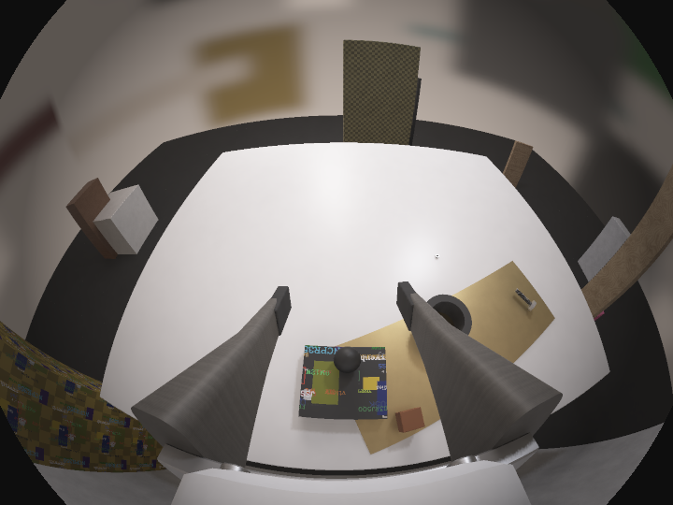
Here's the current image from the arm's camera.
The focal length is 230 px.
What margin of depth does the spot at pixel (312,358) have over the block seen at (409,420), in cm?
Roughly 8.8 cm
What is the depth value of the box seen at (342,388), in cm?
Roughly 34.3 cm
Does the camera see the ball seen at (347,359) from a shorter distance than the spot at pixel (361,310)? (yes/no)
Yes
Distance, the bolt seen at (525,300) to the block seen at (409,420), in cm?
Roughly 42.2 cm
